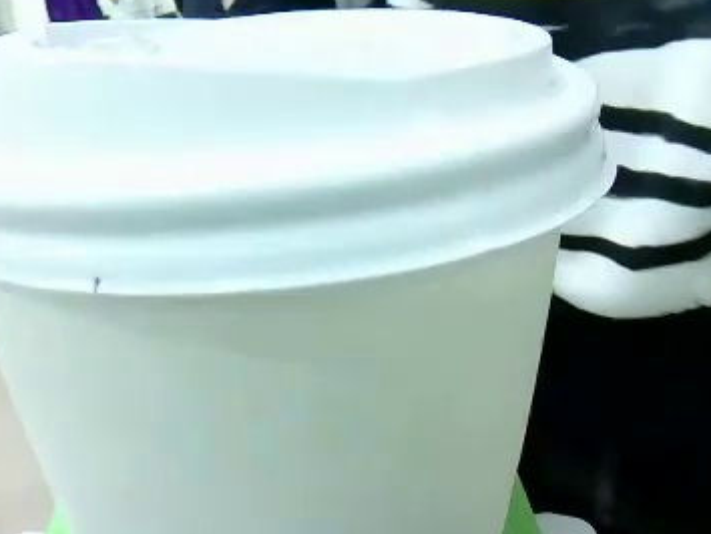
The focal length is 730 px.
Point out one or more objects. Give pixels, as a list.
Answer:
- cup (266, 382)

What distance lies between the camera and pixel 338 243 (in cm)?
6.0

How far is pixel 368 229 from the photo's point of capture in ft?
0.197

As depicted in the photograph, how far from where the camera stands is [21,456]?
32.4cm

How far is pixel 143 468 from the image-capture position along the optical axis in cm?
7.2

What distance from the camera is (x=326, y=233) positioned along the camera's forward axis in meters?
0.059

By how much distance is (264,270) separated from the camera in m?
0.059

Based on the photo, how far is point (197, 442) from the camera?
6.9 cm

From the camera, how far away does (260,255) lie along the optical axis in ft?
0.192
